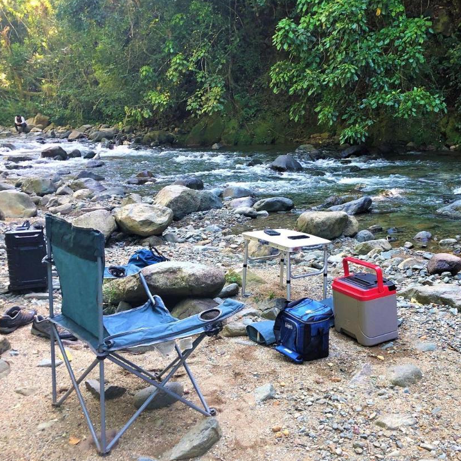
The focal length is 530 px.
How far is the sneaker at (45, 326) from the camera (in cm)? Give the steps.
Edges: (32, 322), (77, 339)
Actual size parallel to the image plane ≈ 33.3 cm
Apparent size = √((77 − 32)² + (339 − 322)²) = 48 px
Depth = focal length × actual size / apparent size = 530 × 33.3 / 48 = 367.7 cm
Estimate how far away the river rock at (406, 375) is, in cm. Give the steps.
Edges: (387, 378), (421, 372)
Actual size parallel to the image plane ≈ 21.1 cm
Apparent size = √((421 − 387)² + (378 − 372)²) = 35 px
Depth = focal length × actual size / apparent size = 530 × 21.1 / 35 = 319.5 cm
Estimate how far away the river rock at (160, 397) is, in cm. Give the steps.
Edges: (132, 402), (183, 390)
Actual size parallel to the image plane ≈ 28.2 cm
Apparent size = √((183 − 132)² + (402 − 390)²) = 52 px
Depth = focal length × actual size / apparent size = 530 × 28.2 / 52 = 287.4 cm
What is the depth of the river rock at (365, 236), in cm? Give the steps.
Edges: (355, 238), (373, 234)
Actual size parallel to the image plane ≈ 26.4 cm
Apparent size = √((373 − 355)² + (238 − 234)²) = 18 px
Depth = focal length × actual size / apparent size = 530 × 26.4 / 18 = 777.3 cm
